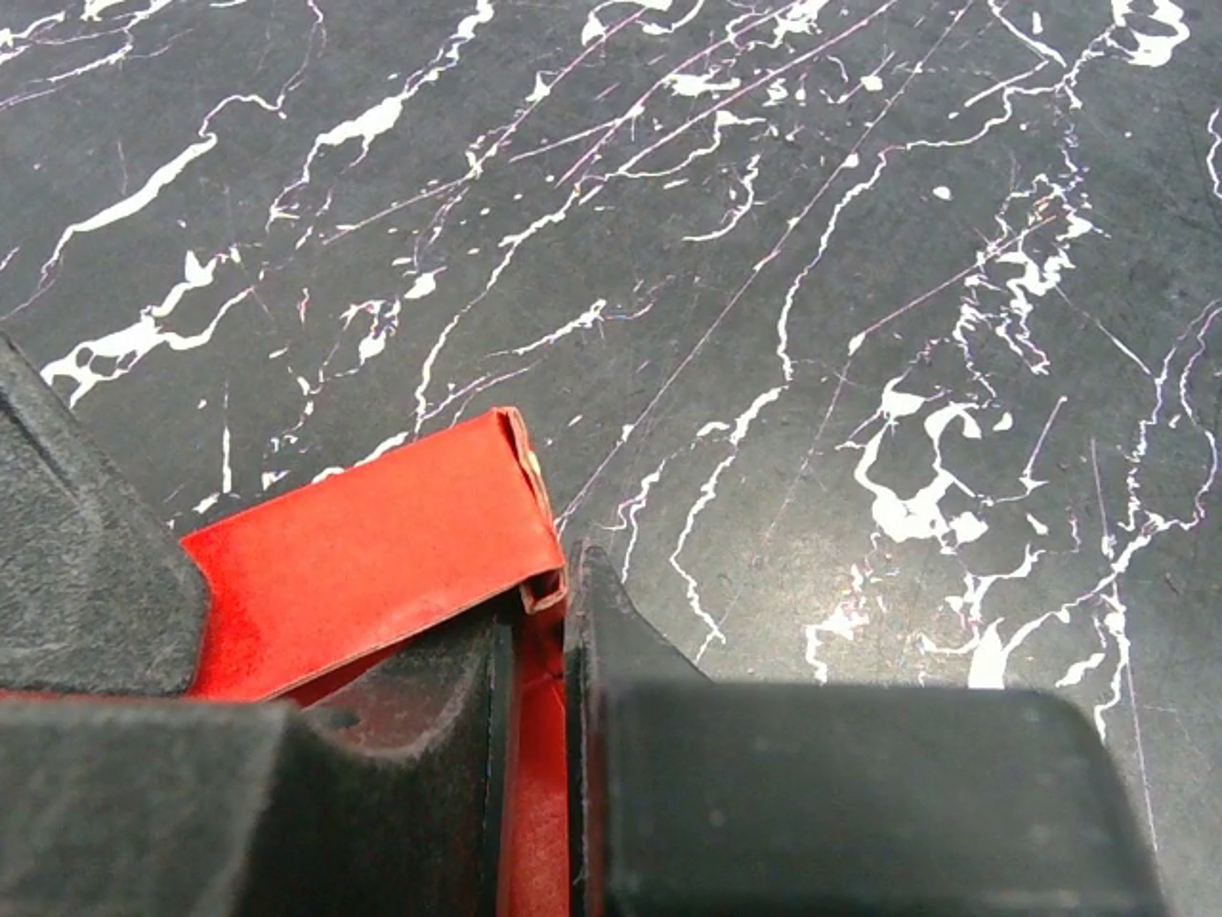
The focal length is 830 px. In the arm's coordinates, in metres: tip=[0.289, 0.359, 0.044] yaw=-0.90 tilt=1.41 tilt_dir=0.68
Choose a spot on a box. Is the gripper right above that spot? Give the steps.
Box: at (371, 554)
Going straight down, the gripper lands at: (545, 564)
Error right in the picture ~ -0.017 m
Error up in the picture ~ -0.021 m
Picture right, in the arm's axes = (cos(yaw), sin(yaw)) = (cos(-0.90), sin(-0.90)) = (0.622, -0.783)
Picture up, in the arm's axes = (-sin(yaw), cos(yaw)) = (0.783, 0.622)
Move = error right * picture right + error up * picture up = -0.017 * (0.622, -0.783) + (-0.021) * (0.783, 0.622) = (-0.027, 0.000) m
Target = tip + move = (0.289, 0.359) + (-0.027, 0.000) = (0.262, 0.359) m
Distance to move = sqrt((-0.027)**2 + 0.000**2) = 0.027 m
Lined up (within 0.02 m)? 0.027 >= 0.02, so no
